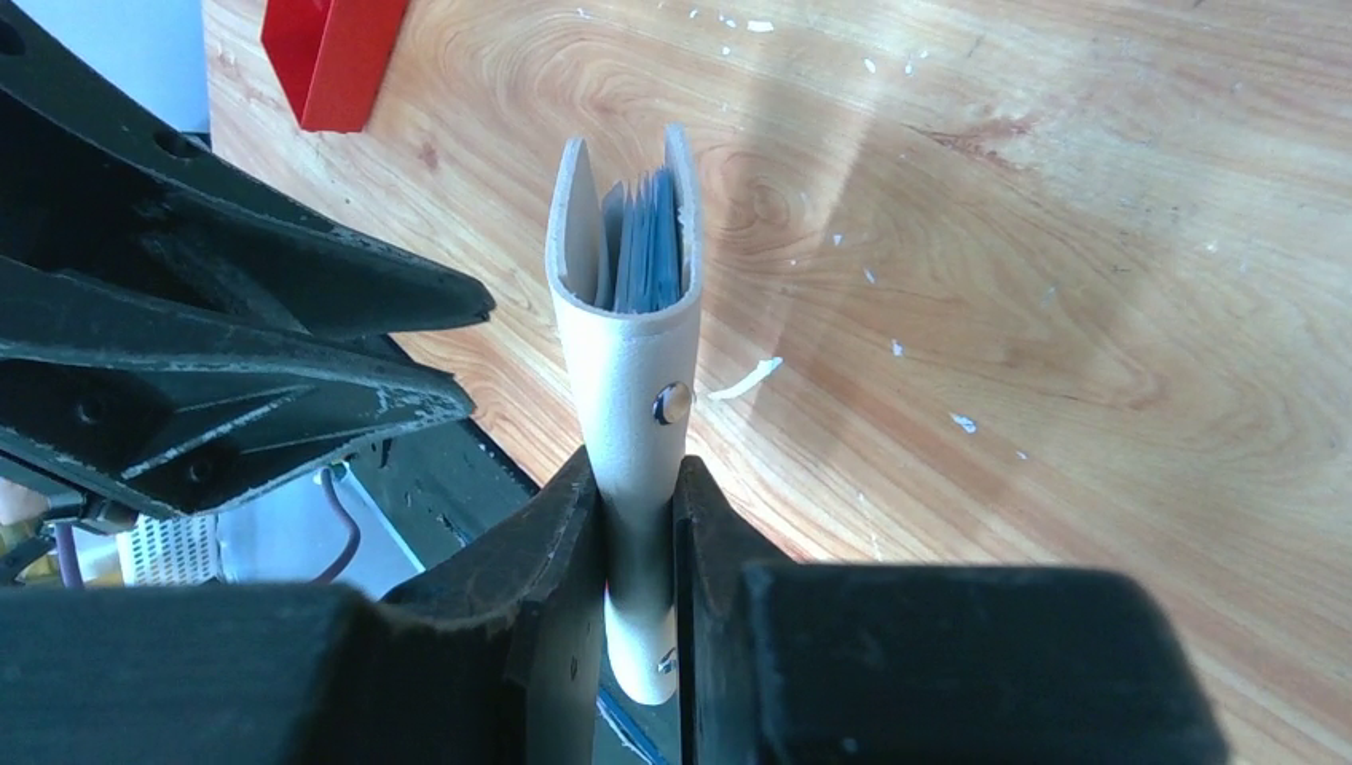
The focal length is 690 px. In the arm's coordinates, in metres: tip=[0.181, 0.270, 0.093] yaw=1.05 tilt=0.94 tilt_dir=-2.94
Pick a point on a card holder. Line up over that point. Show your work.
Card holder: at (635, 407)
Spot straight below the gripper: (828, 394)
Error right in the picture: about 0.033 m (measured parallel to the ground, though from here the point appears left of the landing spot)
Error up in the picture: about 0.025 m
Picture right, in the arm's axes = (cos(yaw), sin(yaw)) = (cos(1.05), sin(1.05)) = (0.498, 0.867)
Picture up, in the arm's axes = (-sin(yaw), cos(yaw)) = (-0.867, 0.498)
Move = error right * picture right + error up * picture up = 0.033 * (0.498, 0.867) + 0.025 * (-0.867, 0.498) = (-0.005, 0.041) m
Target = tip + move = (0.181, 0.270) + (-0.005, 0.041) = (0.176, 0.311) m
Length of the move = sqrt((-0.005)^2 + 0.041^2) = 0.041 m
Lined up to begin with (within 0.02 m)? 0.041 >= 0.02, so no
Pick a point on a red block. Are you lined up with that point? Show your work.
Red block: at (326, 35)
Spot straight below the gripper: (828, 394)
Error right in the picture: about -0.244 m
Error up in the picture: about 0.138 m
Picture right, in the arm's axes = (cos(yaw), sin(yaw)) = (cos(1.05), sin(1.05)) = (0.498, 0.867)
Picture up, in the arm's axes = (-sin(yaw), cos(yaw)) = (-0.867, 0.498)
Move = error right * picture right + error up * picture up = -0.244 * (0.498, 0.867) + 0.138 * (-0.867, 0.498) = (-0.241, -0.143) m
Target = tip + move = (0.181, 0.270) + (-0.241, -0.143) = (-0.060, 0.127) m
Length of the move = sqrt((-0.241)^2 + (-0.143)^2) = 0.280 m
Lined up (within 0.02 m)? 0.280 >= 0.02, so no
